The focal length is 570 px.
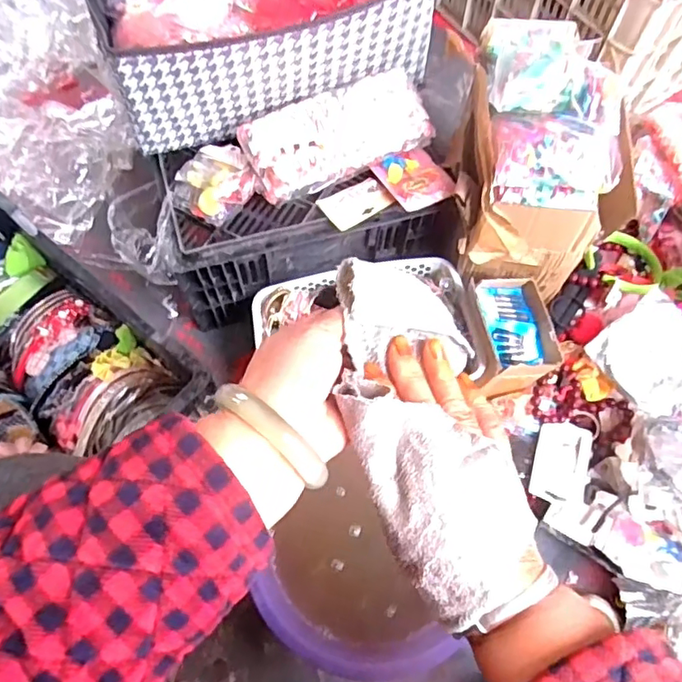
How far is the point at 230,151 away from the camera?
73.1cm

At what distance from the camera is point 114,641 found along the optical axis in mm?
240

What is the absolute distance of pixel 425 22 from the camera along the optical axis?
28.08 inches

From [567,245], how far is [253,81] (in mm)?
432

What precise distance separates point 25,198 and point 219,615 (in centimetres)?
88.1

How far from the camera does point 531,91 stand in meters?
0.64

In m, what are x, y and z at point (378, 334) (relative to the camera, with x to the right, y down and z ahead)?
(0.022, -0.004, 0.334)

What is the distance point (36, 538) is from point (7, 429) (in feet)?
1.45

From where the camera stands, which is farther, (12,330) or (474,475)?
(12,330)

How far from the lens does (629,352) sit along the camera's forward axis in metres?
0.80

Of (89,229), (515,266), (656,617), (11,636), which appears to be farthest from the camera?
(89,229)

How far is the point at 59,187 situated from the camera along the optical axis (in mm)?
929

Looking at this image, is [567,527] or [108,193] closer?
[567,527]

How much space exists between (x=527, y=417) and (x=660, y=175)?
1.520 feet

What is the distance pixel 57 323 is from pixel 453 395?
20.77 inches

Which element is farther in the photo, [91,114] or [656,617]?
[91,114]

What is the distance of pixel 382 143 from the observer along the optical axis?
725 millimetres

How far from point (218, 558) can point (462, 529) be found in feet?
0.40

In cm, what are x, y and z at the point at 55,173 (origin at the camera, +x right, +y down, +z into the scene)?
(-47.2, -27.7, 93.4)

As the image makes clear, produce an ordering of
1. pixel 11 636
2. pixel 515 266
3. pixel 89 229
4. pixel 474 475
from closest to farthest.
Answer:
pixel 11 636 < pixel 474 475 < pixel 515 266 < pixel 89 229

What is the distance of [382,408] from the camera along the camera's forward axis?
300mm

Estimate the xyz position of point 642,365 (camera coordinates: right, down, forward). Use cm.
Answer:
(42.9, 3.4, 80.2)

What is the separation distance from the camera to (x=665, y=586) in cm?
65.2
